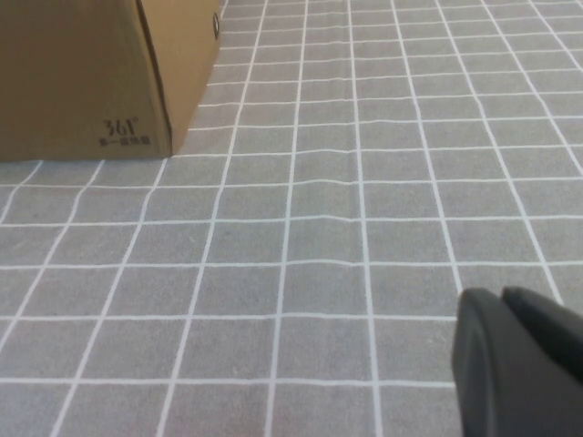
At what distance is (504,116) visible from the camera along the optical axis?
42.2cm

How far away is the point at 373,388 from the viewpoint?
0.823 feet

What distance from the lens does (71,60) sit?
358 millimetres

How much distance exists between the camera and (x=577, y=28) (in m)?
0.532

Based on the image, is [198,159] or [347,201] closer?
[347,201]

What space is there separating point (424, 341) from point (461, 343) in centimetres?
15.8

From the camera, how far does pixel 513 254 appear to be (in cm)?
31.0

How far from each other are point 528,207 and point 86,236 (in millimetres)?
276

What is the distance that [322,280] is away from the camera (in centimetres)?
30.3

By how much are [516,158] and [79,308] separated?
0.296 metres

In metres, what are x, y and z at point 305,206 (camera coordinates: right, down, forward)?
(0.014, -0.012, 0.355)

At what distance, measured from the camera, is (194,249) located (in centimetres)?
33.1

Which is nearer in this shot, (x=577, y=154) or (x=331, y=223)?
(x=331, y=223)

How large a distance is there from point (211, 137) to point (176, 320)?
18.2 cm

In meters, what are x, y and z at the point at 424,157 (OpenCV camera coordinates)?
(0.100, -0.048, 0.388)

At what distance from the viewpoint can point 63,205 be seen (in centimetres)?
37.3

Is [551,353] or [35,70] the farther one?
[35,70]

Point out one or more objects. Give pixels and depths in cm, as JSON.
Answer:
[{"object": "box", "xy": [90, 81], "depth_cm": 36.8}]
